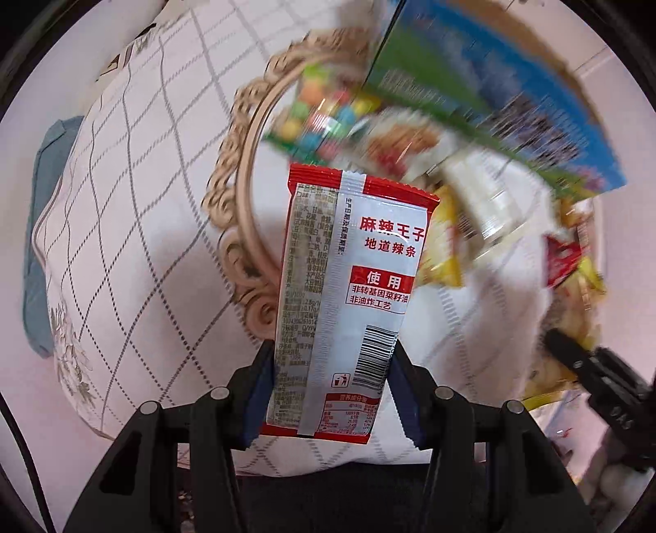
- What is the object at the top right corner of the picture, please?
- A blue and green cardboard box
- What's the distance from my viewpoint to the red-and-silver spicy strip packet at (x=348, y=294)? Report lengths in inches.
- ~3.5 inches
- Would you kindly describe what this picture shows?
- A black gripper holds a red and silver snack packet above a cloth-covered round table with other wrapped snacks and a colourful box on it.
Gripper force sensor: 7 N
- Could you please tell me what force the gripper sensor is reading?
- The gripper force sensor is reading 7 N.
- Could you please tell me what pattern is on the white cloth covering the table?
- The white cloth has a diamond-shaped quilted pattern of crossing lines.
